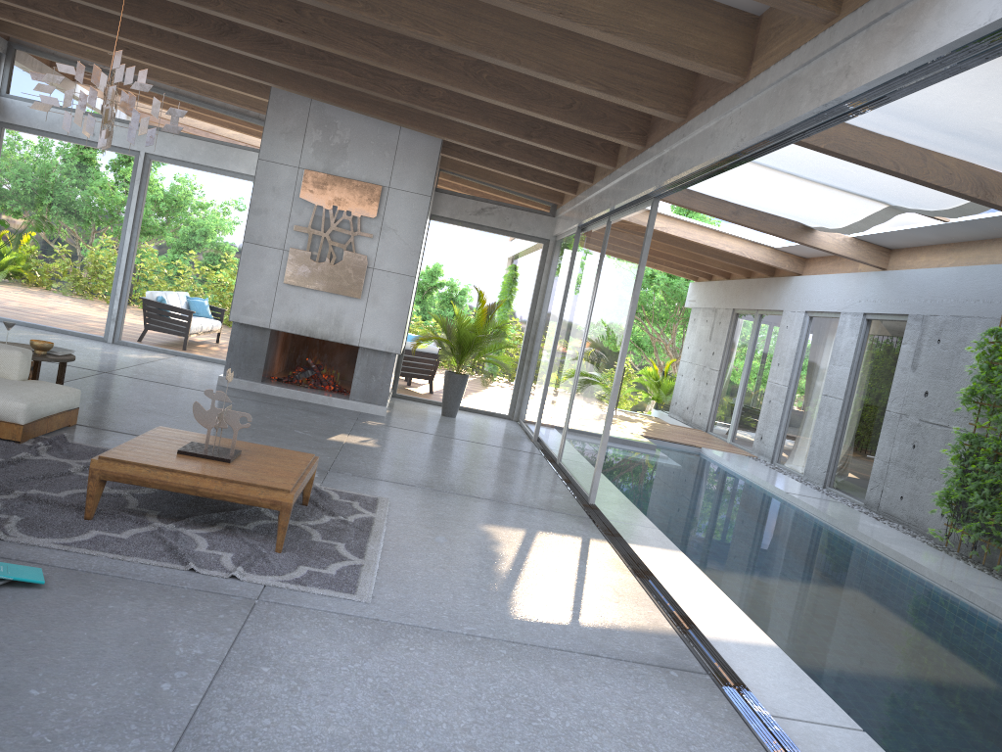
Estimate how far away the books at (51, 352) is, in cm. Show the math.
Edges: (33, 349), (74, 352)
Actual size ≈ 34.0 cm
Size in pixels = √((74 − 33)² + (352 − 349)²) = 41 px
Focal length ≈ 870 px
Depth = focal length × actual size ÷ size in pixels = 870 × 34.0 ÷ 41 = 721.5 cm
